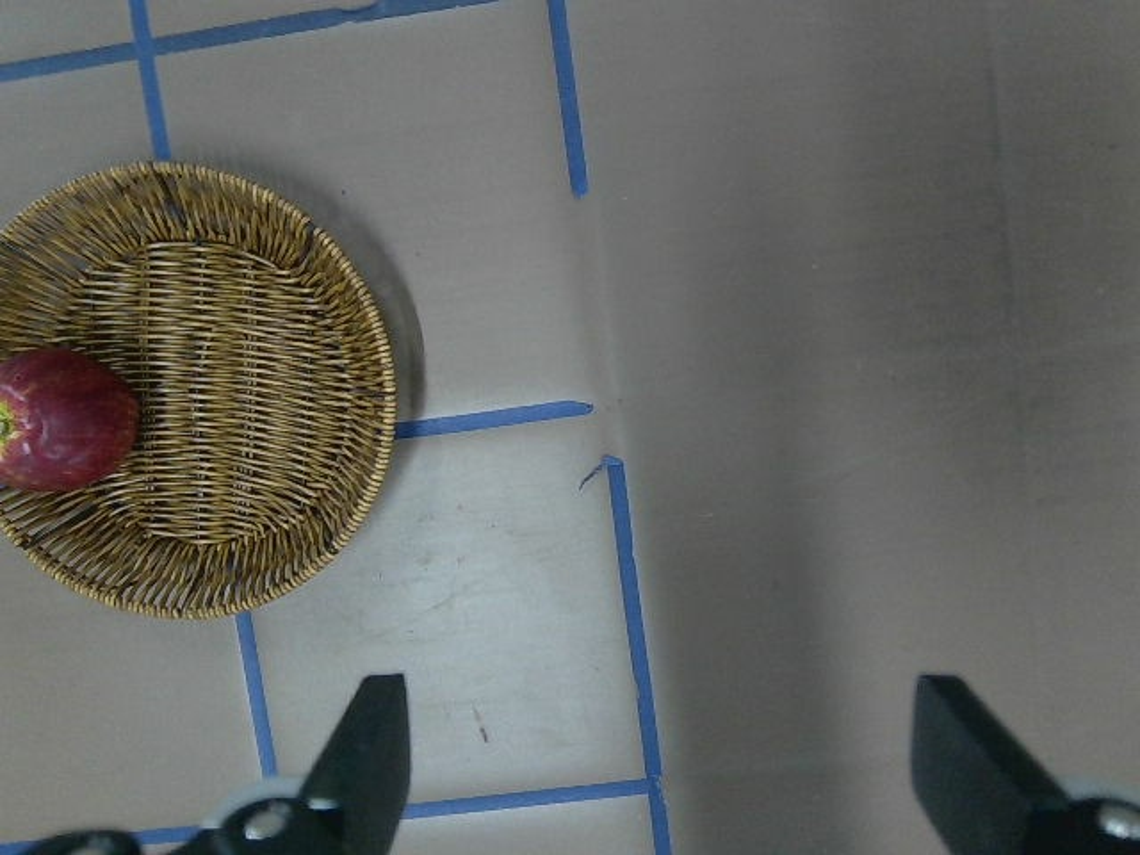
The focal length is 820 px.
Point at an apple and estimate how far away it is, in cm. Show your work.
Location: (68, 410)
Edge pixels: (69, 350), (69, 488)
Apparent size = 488 - 350 = 138 px
Real size ≈ 7.6 cm
Distance = focal length * real size / apparent size = 820 * 7.6 / 138 = 45.2 cm
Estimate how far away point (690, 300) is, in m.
0.48
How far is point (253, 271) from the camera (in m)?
0.47
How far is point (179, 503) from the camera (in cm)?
48.9
